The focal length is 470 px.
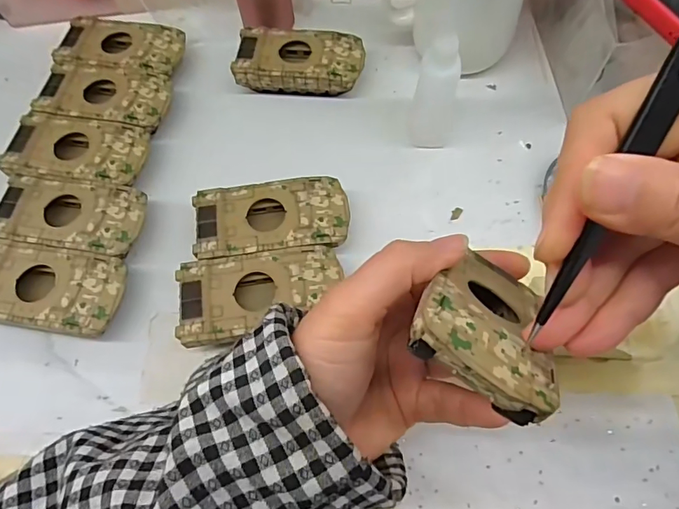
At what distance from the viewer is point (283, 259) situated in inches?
11.13

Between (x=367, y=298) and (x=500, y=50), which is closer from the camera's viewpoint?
(x=367, y=298)

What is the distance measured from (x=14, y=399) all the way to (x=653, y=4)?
1.467ft

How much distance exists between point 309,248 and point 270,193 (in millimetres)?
49

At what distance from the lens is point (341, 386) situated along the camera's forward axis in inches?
6.67

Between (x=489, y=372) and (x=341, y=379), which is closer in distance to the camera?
(x=489, y=372)

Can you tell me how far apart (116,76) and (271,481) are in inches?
12.74

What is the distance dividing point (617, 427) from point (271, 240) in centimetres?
22.4

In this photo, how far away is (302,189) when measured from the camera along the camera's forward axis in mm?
303

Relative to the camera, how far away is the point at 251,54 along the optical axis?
1.159 feet

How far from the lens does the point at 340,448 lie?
15.5cm

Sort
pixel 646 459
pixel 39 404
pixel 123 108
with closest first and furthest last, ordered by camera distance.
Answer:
pixel 646 459 < pixel 39 404 < pixel 123 108

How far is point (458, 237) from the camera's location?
185 millimetres

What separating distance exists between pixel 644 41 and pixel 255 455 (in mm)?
325

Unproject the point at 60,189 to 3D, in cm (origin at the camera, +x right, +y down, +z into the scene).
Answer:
(-18.6, -4.3, 31.0)

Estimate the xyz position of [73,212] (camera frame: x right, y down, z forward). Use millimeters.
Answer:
(-174, -27, 305)

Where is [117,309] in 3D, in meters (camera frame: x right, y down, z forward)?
(-0.135, 0.034, 0.283)

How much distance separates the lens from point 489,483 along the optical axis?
0.813 feet

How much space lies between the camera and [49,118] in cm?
33.8

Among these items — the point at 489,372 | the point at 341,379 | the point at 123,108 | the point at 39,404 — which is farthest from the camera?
the point at 123,108

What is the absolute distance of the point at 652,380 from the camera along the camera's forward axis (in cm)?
26.7

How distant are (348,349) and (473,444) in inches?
5.18

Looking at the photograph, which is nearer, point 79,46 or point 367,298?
point 367,298
